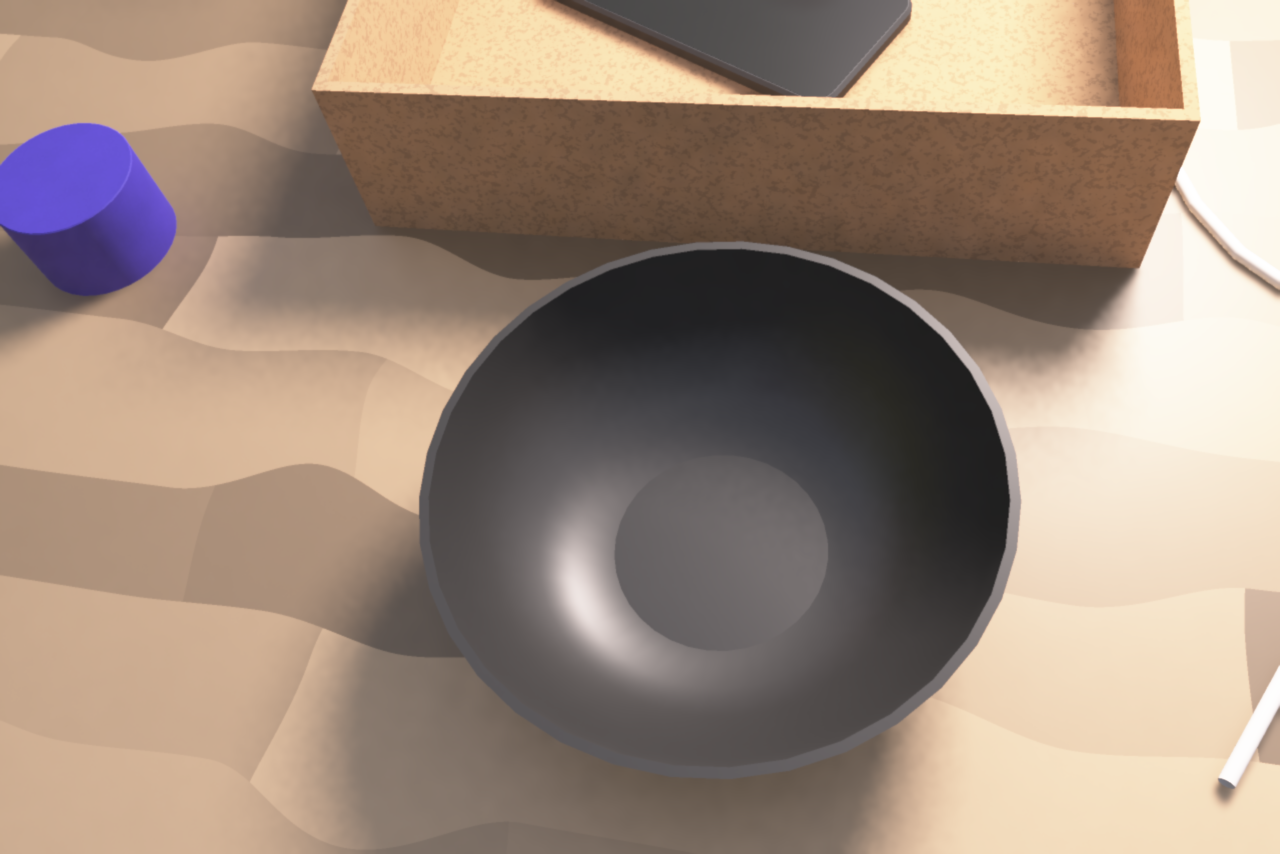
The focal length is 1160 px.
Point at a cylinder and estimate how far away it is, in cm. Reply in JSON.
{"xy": [85, 209], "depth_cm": 45.0}
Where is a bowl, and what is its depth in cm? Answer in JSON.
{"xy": [719, 510], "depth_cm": 39.5}
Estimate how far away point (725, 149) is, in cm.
41.1
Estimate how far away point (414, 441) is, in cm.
42.7
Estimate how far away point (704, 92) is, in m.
0.50
